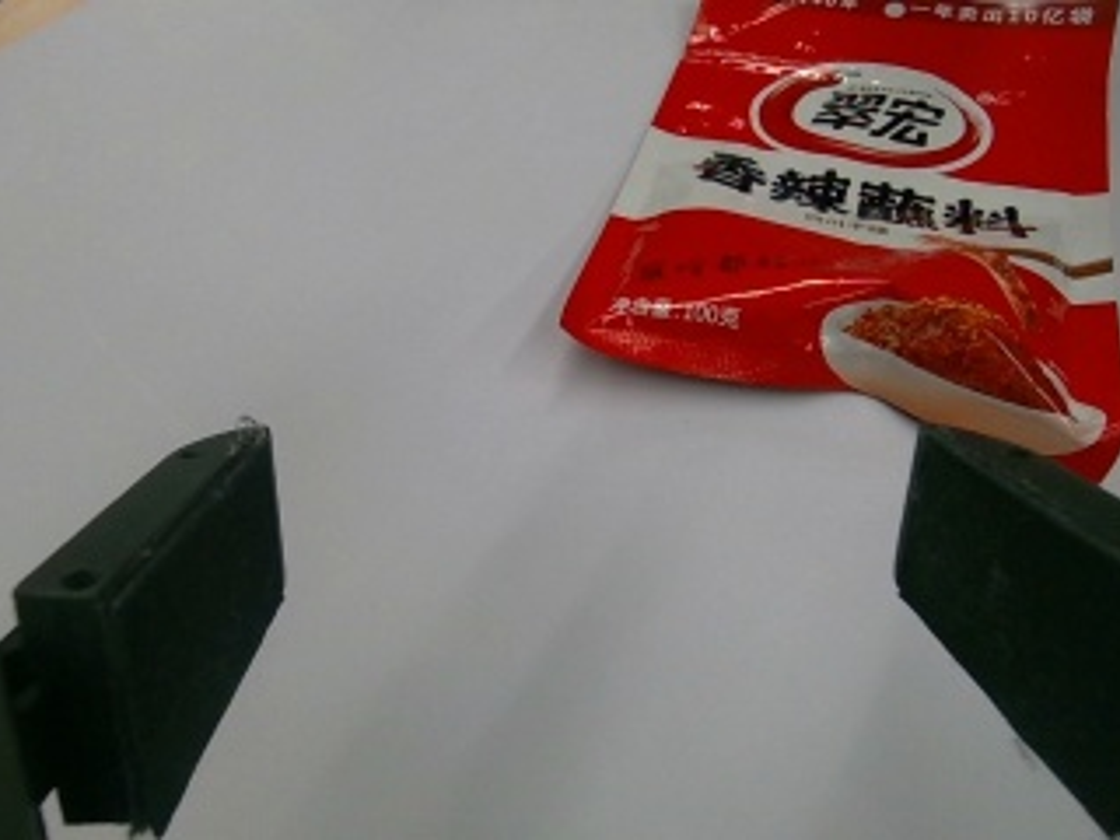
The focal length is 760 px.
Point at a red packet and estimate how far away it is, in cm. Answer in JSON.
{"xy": [855, 239], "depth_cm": 23.6}
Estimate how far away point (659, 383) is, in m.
0.228
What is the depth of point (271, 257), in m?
0.268
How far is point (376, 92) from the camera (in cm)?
32.0
